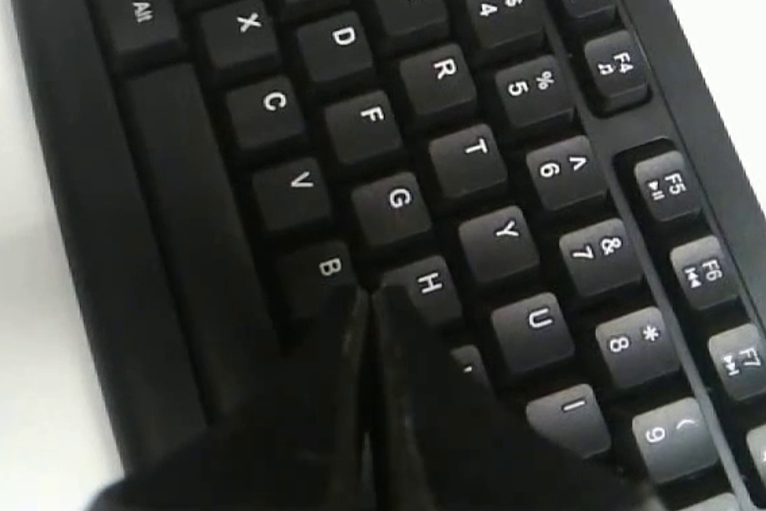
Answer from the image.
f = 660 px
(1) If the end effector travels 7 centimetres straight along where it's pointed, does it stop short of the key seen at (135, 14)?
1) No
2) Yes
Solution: 1
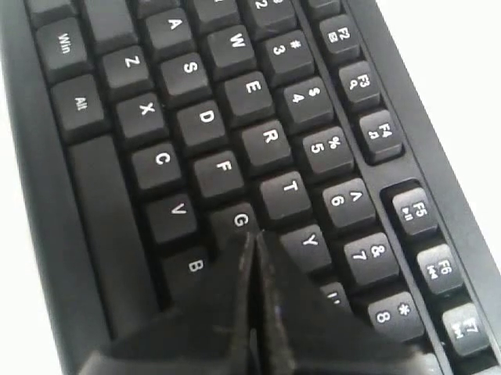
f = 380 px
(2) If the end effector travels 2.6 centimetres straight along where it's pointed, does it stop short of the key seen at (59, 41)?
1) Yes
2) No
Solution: 1
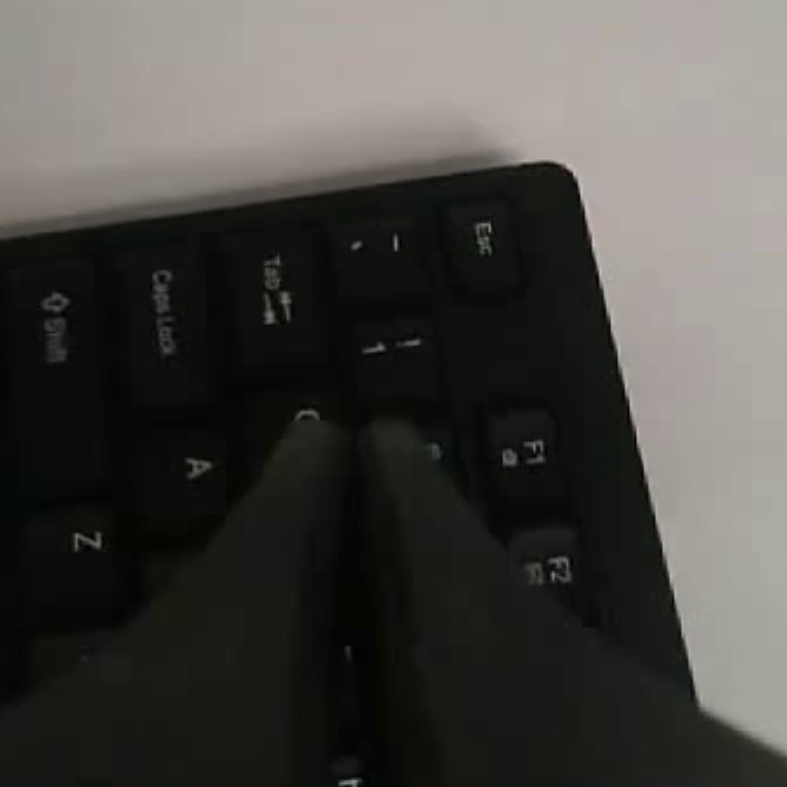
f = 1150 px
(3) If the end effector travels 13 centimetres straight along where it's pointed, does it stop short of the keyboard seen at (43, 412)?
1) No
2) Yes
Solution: 1
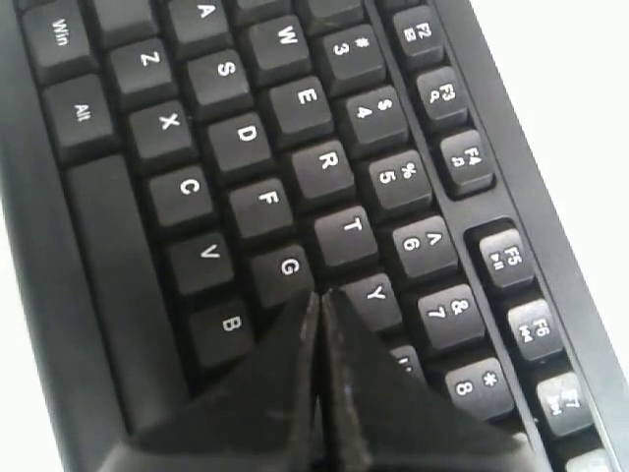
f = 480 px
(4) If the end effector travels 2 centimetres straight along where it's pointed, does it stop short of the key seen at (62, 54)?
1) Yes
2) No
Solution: 1
